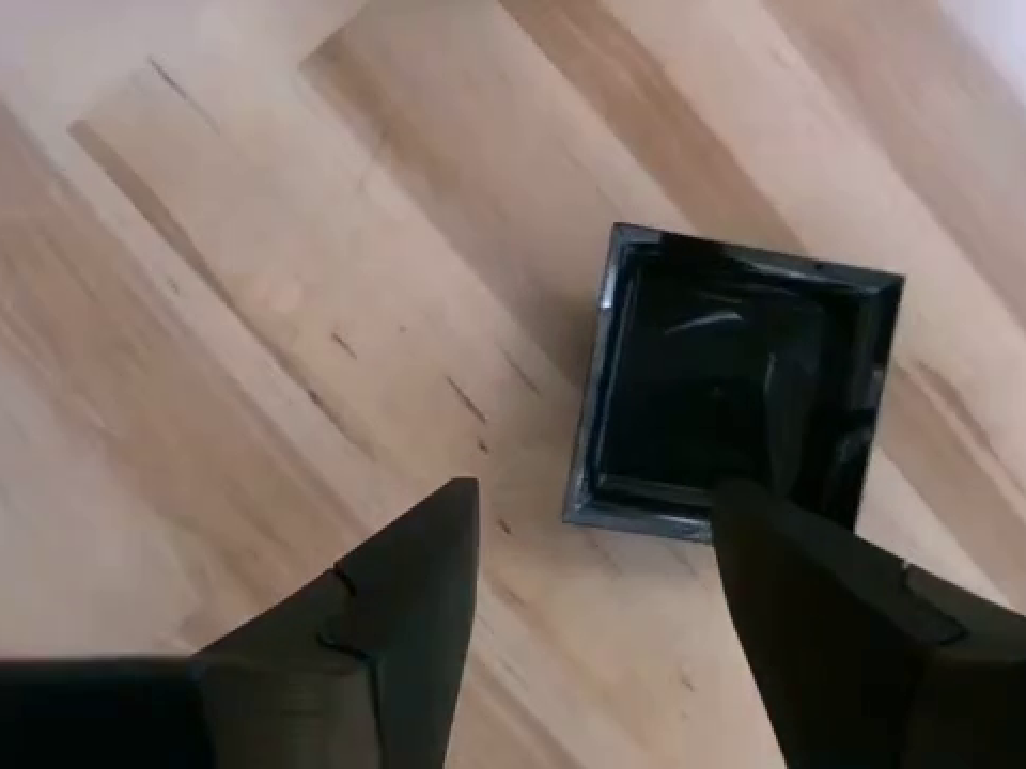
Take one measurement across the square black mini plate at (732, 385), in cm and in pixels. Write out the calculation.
Actual size ~ 6.3 cm
Edges: (705, 542), (759, 248)
Size in pixels = sqrt((759 - 705)**2 + (542 - 248)**2) = 299 px
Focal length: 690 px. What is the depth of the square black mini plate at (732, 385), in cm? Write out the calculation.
Distance = focal length * actual size / size in pixels = 690 * 6.3 / 299 = 14.5 cm
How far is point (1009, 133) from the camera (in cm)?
15.8
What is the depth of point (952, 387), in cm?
16.1
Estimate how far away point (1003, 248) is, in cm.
16.0
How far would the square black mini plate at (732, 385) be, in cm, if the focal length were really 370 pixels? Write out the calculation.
Distance = focal length * actual size / size in pixels = 370 * 6.3 / 299 = 7.8 cm
